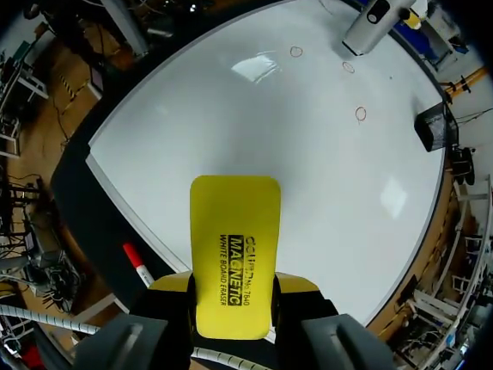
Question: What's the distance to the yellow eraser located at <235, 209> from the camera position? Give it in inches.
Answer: ~3.8 in

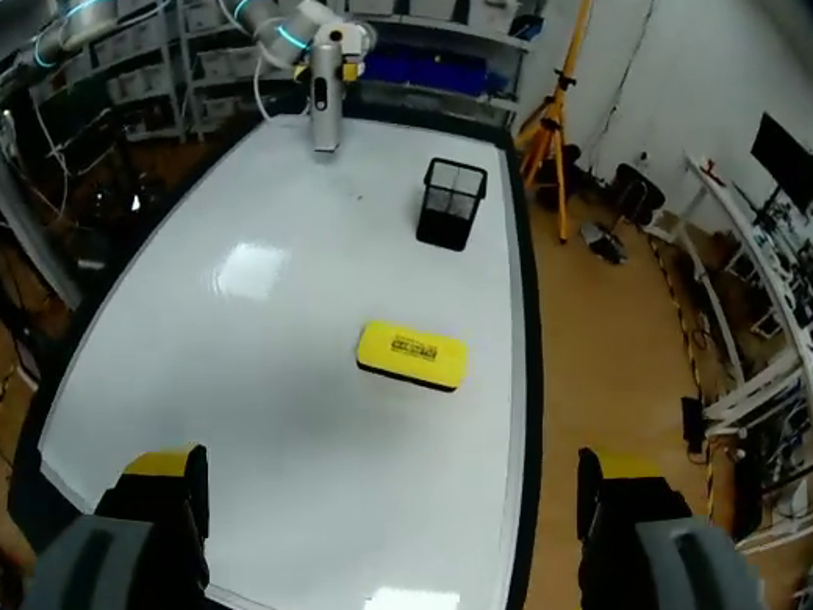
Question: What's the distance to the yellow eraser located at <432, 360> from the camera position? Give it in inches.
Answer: ~12.9 in

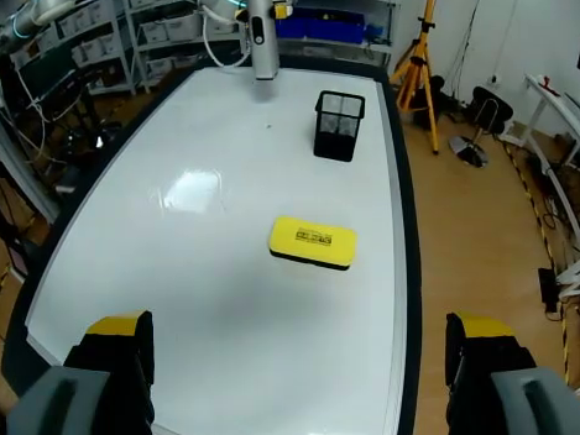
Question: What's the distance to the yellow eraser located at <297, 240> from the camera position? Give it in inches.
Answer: ~13.0 in

